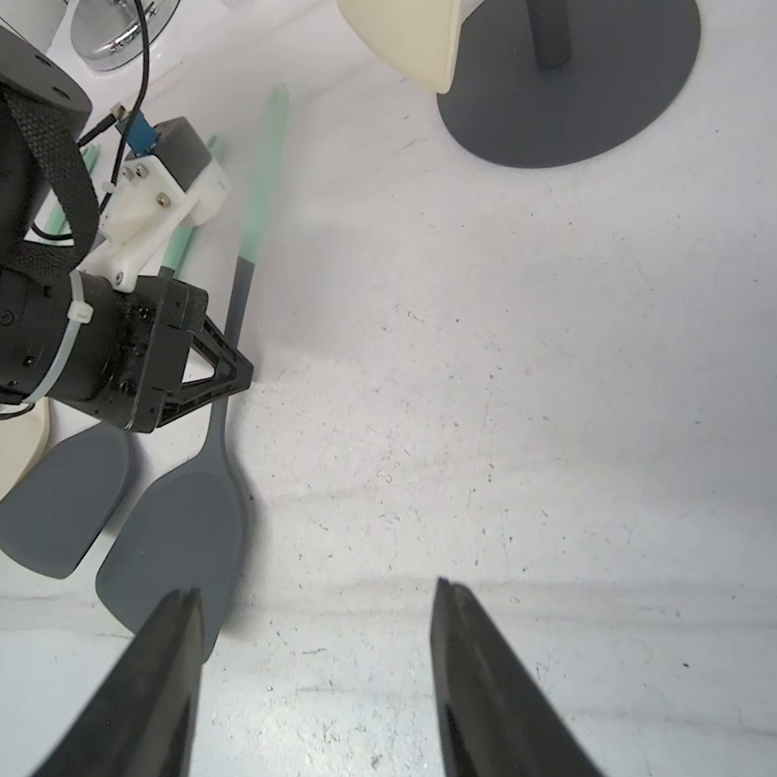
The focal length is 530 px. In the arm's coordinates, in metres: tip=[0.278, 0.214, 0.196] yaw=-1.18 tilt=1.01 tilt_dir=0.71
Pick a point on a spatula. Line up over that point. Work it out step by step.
Spatula: pixel (182, 539)
Where the gripper would land: (494, 608)
Gap right in the image ≈ -0.171 m
Gap up in the image ≈ 0.031 m
Image right, in the arm's axes = (cos(yaw), sin(yaw)) = (cos(-1.18), sin(-1.18)) = (0.381, -0.925)
Image up, in the arm's axes = (-sin(yaw), cos(yaw)) = (0.925, 0.381)
Move = gap right * image right + gap up * image up = -0.171 * (0.381, -0.925) + 0.031 * (0.925, 0.381) = (-0.036, 0.170) m
Target = tip + move = (0.278, 0.214) + (-0.036, 0.170) = (0.242, 0.384) m
Distance to move = sqrt((-0.036)^2 + 0.170^2) = 0.174 m
Already lined up (within 0.02 m)? 0.174 >= 0.02, so no
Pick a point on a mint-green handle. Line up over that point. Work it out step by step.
Mint-green handle: pixel (277, 107)
Where the gripper would land: (494, 608)
Gap right in the image ≈ -0.117 m
Gap up in the image ≈ 0.326 m
Image right, in the arm's axes = (cos(yaw), sin(yaw)) = (cos(-1.18), sin(-1.18)) = (0.381, -0.925)
Image up, in the arm's axes = (-sin(yaw), cos(yaw)) = (0.925, 0.381)
Move = gap right * image right + gap up * image up = -0.117 * (0.381, -0.925) + 0.326 * (0.925, 0.381) = (0.257, 0.232) m
Target = tip + move = (0.278, 0.214) + (0.257, 0.232) = (0.535, 0.446) m
Distance to move = sqrt(0.257^2 + 0.232^2) = 0.346 m
Already lined up (within 0.02 m)? 0.346 >= 0.02, so no
